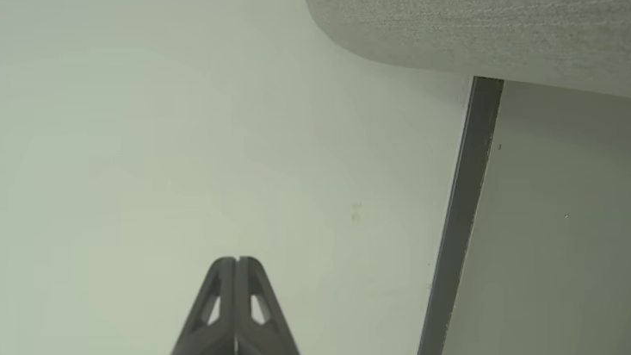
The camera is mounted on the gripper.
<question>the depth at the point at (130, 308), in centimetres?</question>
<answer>60.1 centimetres</answer>
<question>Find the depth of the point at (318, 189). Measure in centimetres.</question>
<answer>63.6 centimetres</answer>
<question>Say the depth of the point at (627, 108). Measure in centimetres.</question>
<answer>50.4 centimetres</answer>
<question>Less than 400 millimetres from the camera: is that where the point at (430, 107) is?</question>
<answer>No</answer>
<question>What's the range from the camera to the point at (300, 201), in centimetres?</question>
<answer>63.3 centimetres</answer>
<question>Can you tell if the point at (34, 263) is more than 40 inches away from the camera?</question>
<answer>No</answer>
